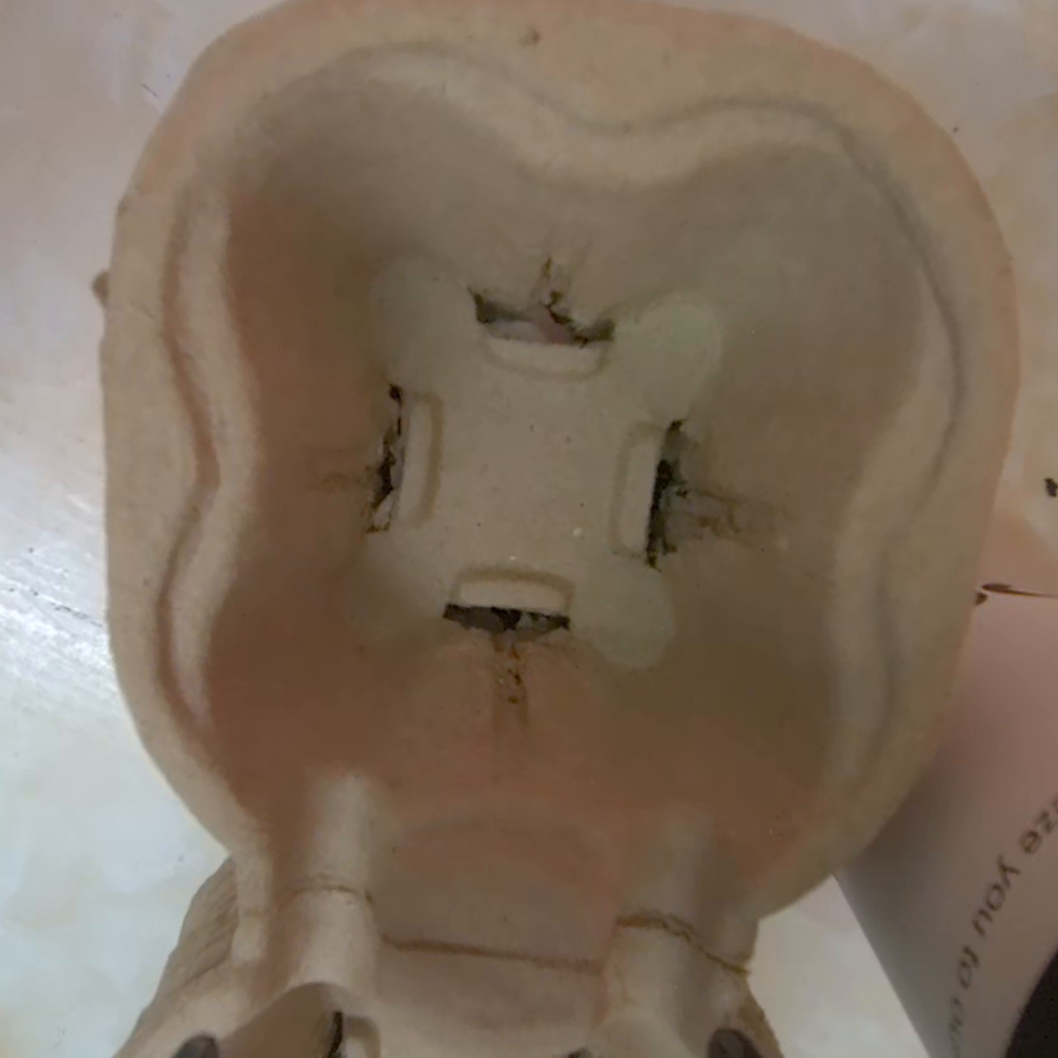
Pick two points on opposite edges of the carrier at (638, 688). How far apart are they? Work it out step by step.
True size ≈ 10.5 cm
Opposite edges: (120, 688), (950, 688)
Size in the image = 950 − 120 = 830 px
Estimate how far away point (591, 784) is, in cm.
12.3
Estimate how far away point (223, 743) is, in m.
0.111
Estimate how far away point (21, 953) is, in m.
0.205
